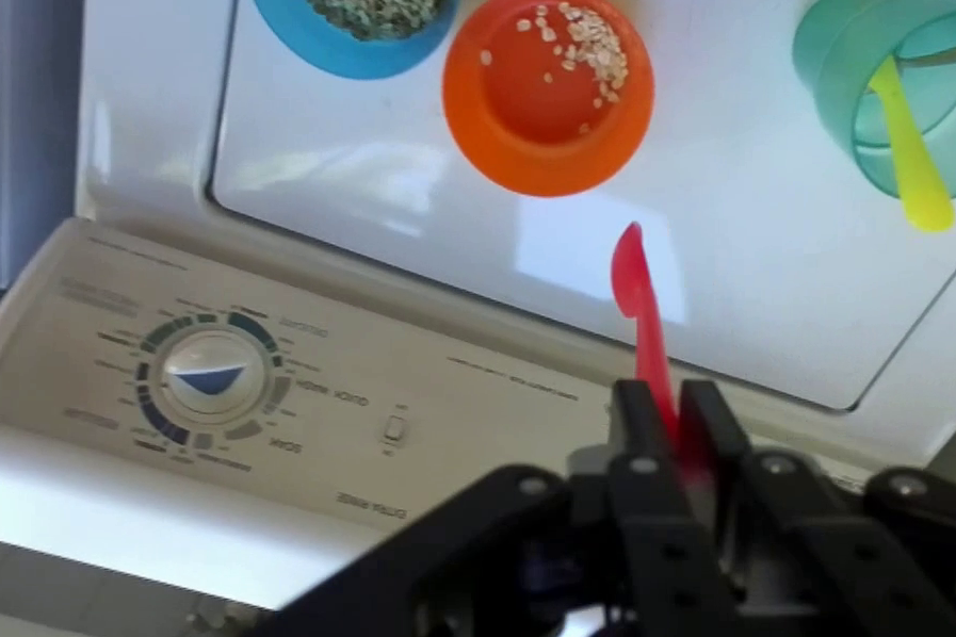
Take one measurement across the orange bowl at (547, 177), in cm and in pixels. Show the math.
Physical size ≈ 12.0 cm
Edges: (442, 90), (654, 90)
Size in the image = 654 - 442 = 212 px
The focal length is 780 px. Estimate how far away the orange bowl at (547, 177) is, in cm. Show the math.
Distance = focal length × physical size / size in the image = 780 × 12.0 / 212 = 44.2 cm
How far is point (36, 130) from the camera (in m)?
0.592
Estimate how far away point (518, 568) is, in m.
0.117
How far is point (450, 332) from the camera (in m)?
0.585
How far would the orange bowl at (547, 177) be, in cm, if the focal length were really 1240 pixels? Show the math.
Distance = focal length × physical size / size in the image = 1240 × 12.0 / 212 = 70.2 cm
